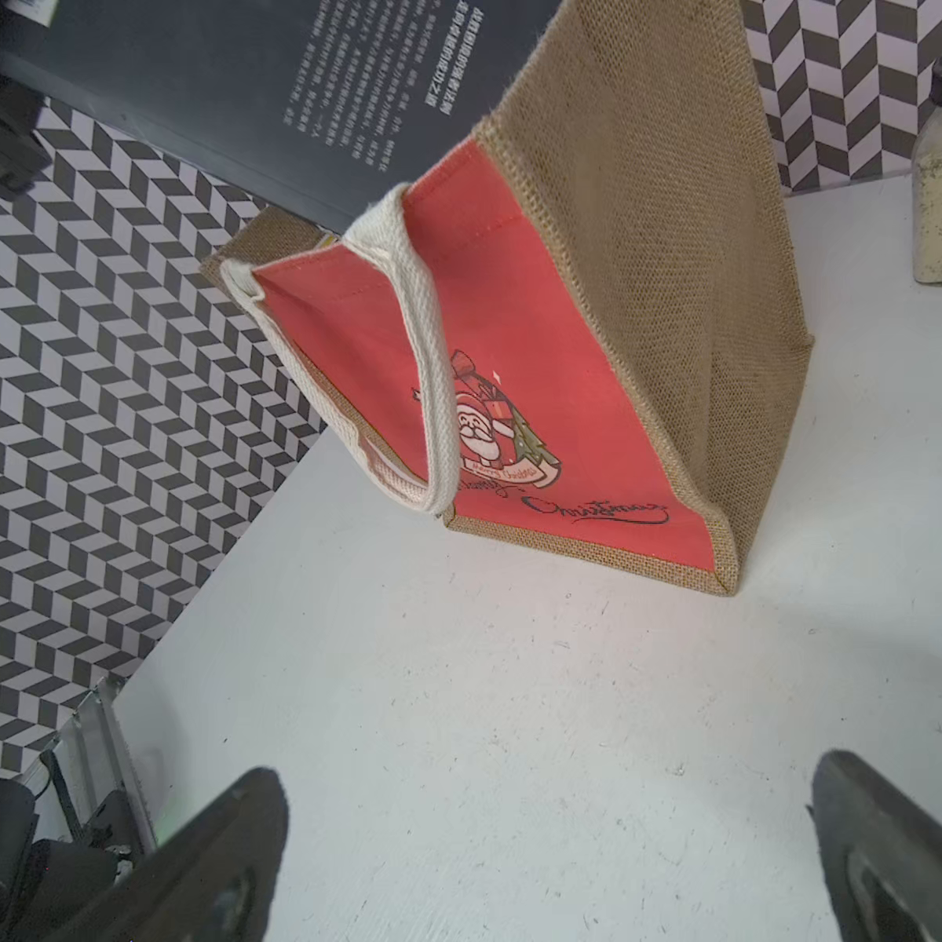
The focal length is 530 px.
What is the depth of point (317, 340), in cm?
28.1
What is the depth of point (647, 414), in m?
0.203
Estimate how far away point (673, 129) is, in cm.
21.0
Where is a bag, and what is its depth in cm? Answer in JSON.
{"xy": [542, 338], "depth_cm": 20.4}
